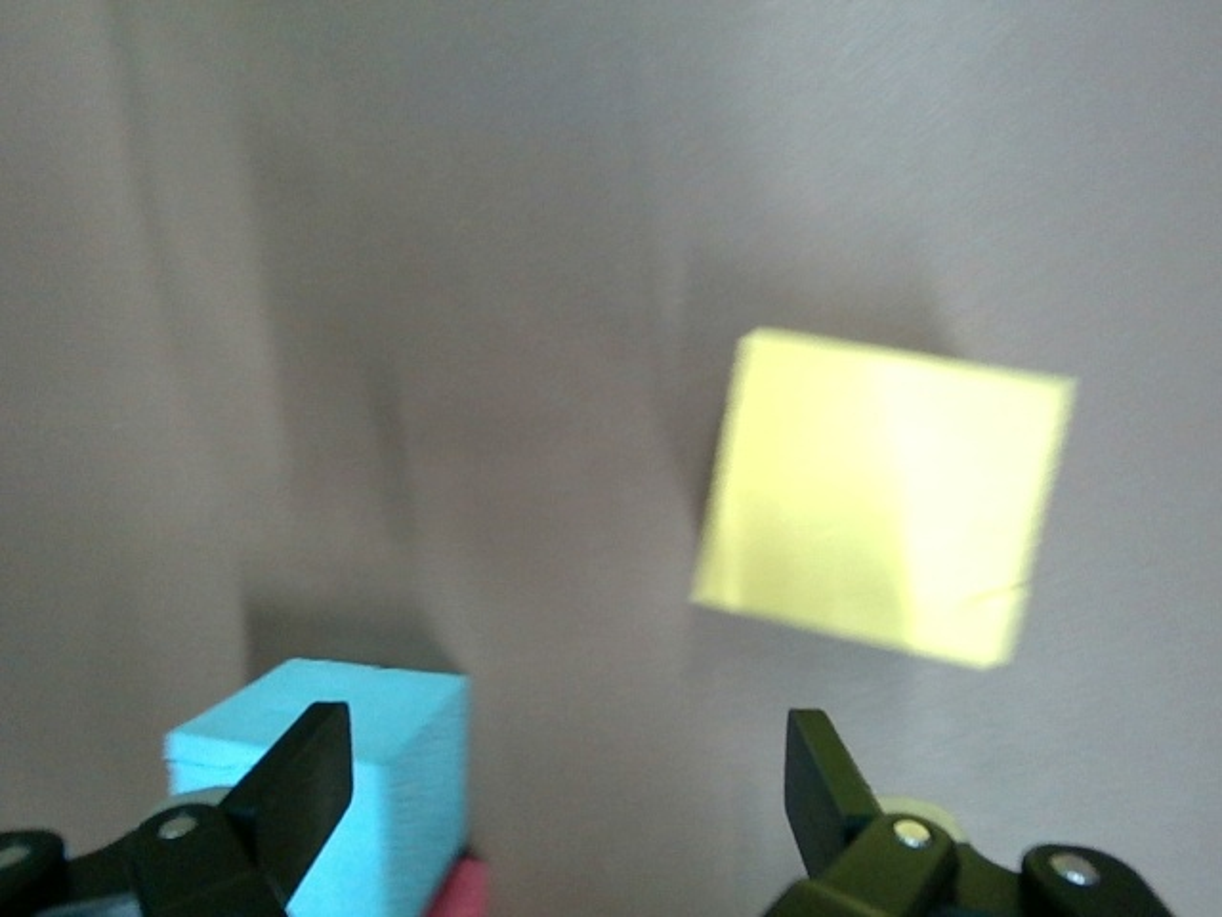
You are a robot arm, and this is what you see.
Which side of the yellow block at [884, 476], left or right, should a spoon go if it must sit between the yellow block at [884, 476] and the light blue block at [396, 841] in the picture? left
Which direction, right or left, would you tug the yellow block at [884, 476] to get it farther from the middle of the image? right
